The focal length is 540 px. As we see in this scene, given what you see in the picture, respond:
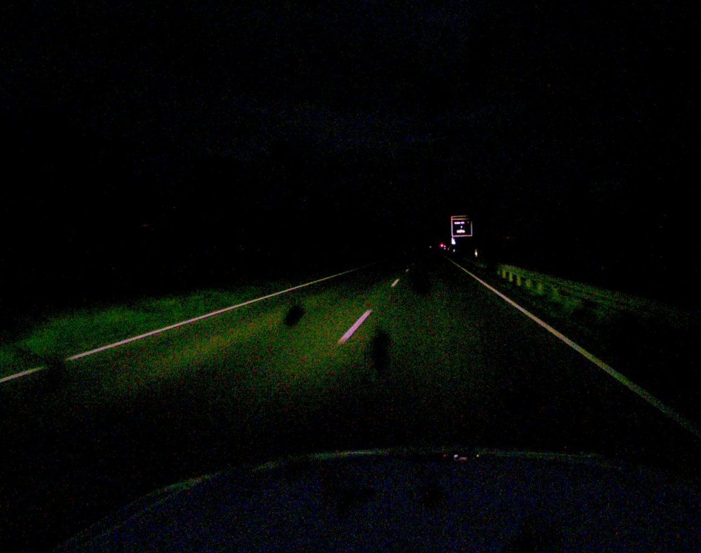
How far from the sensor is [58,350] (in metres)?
8.59

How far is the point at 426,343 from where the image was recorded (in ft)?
27.6

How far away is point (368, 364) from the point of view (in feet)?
22.8

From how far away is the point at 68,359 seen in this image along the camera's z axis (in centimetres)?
809

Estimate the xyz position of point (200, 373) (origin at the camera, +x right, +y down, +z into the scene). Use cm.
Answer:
(-180, 116, 699)

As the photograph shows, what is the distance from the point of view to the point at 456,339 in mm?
8666

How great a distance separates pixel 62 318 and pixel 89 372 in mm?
3262

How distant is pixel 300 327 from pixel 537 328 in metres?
4.39

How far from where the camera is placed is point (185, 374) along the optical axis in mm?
6944

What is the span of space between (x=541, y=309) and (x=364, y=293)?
6444mm

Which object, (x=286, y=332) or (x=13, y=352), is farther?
(x=286, y=332)

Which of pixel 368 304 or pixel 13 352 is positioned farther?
pixel 368 304

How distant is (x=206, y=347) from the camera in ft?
28.3

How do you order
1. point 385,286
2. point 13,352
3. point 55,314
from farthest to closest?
point 385,286
point 55,314
point 13,352

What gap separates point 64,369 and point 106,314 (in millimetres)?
4057

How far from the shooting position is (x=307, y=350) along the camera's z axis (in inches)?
319

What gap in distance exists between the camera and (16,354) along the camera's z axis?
7.96 meters

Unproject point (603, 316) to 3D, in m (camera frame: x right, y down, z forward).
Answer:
(4.78, 0.77, 9.72)

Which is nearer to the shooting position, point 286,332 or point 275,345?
point 275,345

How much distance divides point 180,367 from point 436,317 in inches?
216

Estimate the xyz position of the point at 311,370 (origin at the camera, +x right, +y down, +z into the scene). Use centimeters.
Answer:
(-46, 115, 690)

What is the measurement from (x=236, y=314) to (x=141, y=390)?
6435 millimetres

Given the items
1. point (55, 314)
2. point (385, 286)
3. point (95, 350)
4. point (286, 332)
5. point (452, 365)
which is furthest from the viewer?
point (385, 286)
